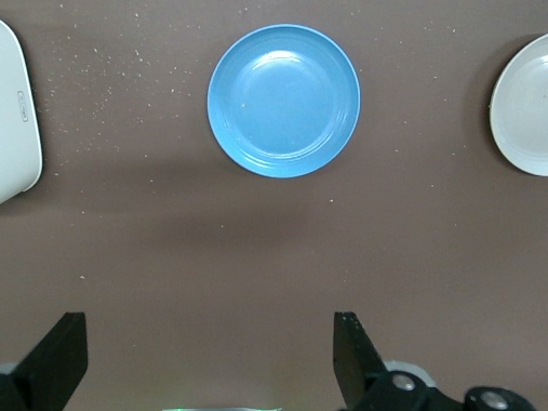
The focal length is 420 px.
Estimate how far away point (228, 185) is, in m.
0.593
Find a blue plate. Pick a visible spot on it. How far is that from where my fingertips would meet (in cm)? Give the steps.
Where the fingertips would meet: pixel (212, 320), depth ≈ 16.4 cm
Blue plate: pixel (283, 92), depth ≈ 55.8 cm
Forward = object depth − fingertip depth = 55.8 − 16.4 = 39.4 cm
Right of the fingertips ≈ 7.1 cm
Down from the fingertips ≈ -15.5 cm
Total distance = √(forward² + right² + down²) = √(39.4² + 7.1² + (-15.5)²) = 42.9 cm
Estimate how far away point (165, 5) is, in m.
0.535
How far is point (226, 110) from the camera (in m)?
0.558
